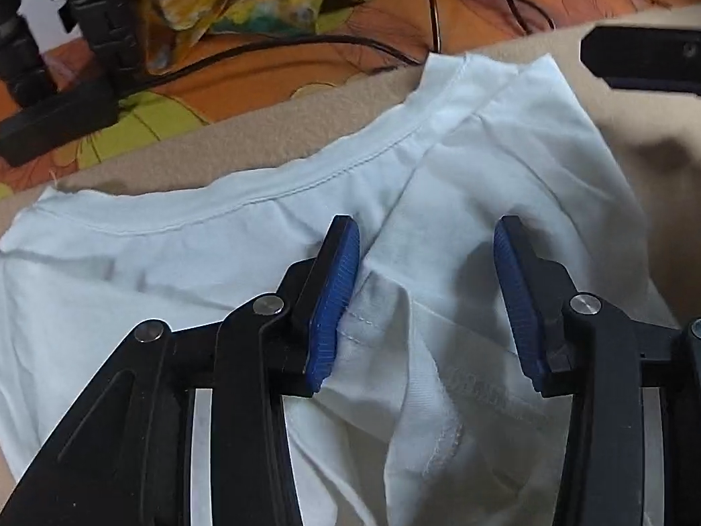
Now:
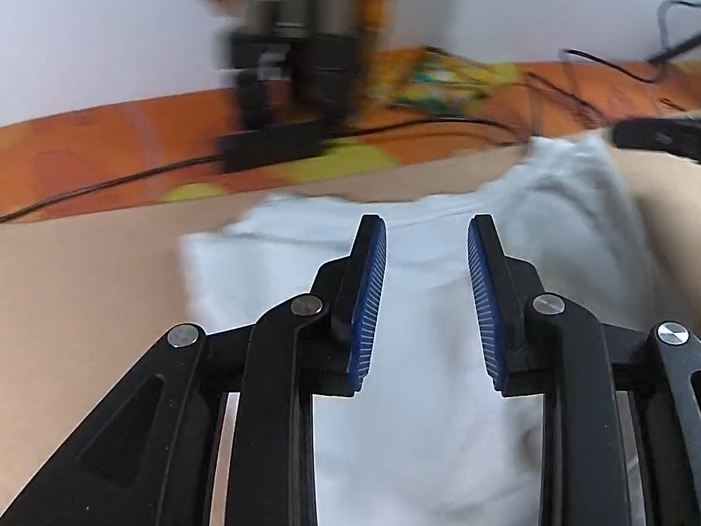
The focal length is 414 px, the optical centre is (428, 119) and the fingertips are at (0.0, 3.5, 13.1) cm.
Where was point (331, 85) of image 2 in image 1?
[96, 24]
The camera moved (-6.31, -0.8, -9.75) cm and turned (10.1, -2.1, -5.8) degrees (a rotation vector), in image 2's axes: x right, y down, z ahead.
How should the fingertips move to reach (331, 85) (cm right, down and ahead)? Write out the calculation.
In image 1: (96, 24)
Lens distortion: too large to triangulate
Estimated depth ≈ 22.7 cm
Right of the camera = (x − centre x) × depth ÷ focal length = (331 − 428) × 22.7 ÷ 414 = -5.3 cm
Down from the camera = (y − centre y) × depth ÷ focal length = (85 − 119) × 22.7 ÷ 414 = -1.9 cm
Offset = (right, down, depth) − fingertips = (-5.3, -1.9, 22.7) − (0.0, 3.5, 13.1) = (-5.3, -5.4, 9.6) cm
Between the fingers? no
